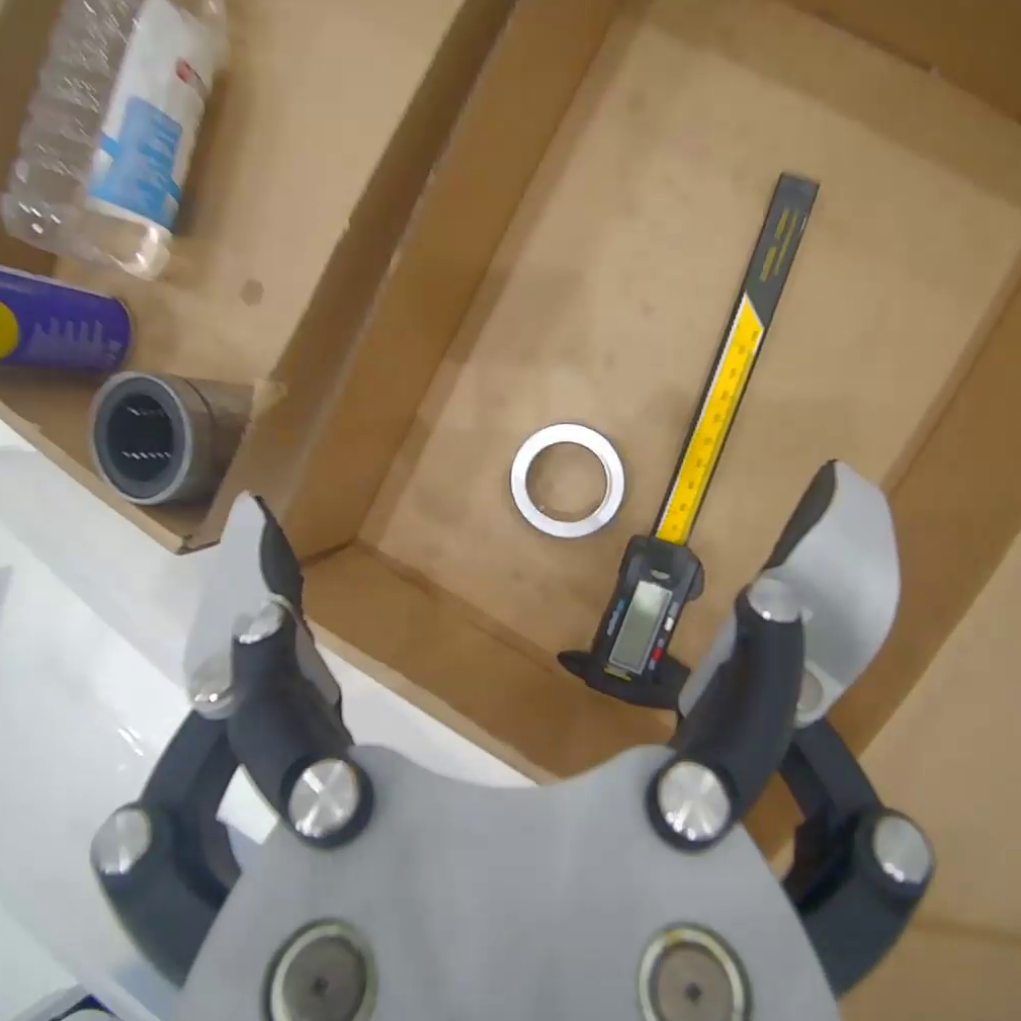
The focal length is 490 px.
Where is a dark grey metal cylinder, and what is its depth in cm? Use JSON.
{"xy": [161, 438], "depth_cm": 19.4}
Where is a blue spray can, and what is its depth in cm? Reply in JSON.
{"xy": [25, 327], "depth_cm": 20.1}
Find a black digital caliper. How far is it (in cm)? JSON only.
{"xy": [728, 385], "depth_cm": 20.2}
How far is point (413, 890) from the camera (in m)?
0.05
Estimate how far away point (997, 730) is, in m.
0.15
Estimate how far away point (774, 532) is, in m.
0.21
